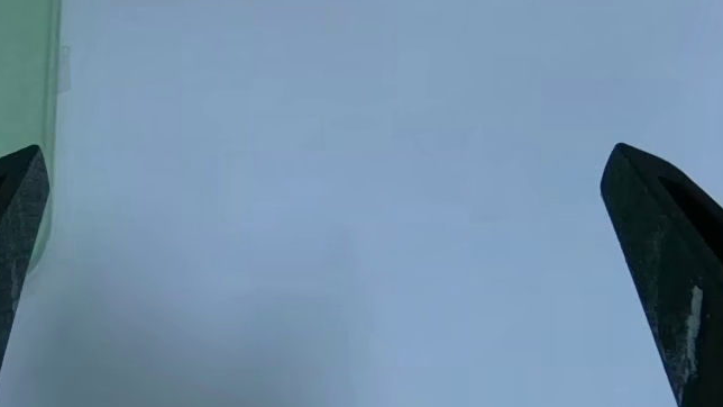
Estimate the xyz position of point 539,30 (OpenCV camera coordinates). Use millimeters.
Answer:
(88, -87, 385)

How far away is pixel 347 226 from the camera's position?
1.088ft

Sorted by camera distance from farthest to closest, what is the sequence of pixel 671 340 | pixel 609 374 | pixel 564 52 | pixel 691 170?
pixel 564 52 > pixel 691 170 > pixel 609 374 > pixel 671 340

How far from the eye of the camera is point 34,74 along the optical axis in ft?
1.145

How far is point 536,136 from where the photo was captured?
358 millimetres

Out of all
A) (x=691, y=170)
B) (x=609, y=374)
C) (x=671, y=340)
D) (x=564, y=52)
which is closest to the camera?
(x=671, y=340)

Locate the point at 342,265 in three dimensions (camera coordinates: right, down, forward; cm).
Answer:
(-0.9, 2.7, 32.3)

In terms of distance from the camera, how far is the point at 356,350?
1.012ft

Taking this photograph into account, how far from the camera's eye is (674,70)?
14.96 inches

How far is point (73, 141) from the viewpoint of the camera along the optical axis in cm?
33.8

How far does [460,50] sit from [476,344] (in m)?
0.149

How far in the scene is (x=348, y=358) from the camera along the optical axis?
0.307m

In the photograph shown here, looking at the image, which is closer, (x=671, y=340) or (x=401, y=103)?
(x=671, y=340)

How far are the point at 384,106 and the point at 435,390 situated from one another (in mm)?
136

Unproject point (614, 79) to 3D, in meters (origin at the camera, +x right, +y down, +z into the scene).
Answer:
(0.121, -0.061, 0.375)

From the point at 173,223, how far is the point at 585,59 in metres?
0.218

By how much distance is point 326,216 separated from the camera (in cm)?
33.2

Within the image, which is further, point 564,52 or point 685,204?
point 564,52

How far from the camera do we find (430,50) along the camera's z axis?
0.375 m

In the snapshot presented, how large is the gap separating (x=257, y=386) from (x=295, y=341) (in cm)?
2.5

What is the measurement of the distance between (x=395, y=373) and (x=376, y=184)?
0.284 feet

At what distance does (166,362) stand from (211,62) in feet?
0.499

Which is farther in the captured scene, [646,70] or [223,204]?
[646,70]
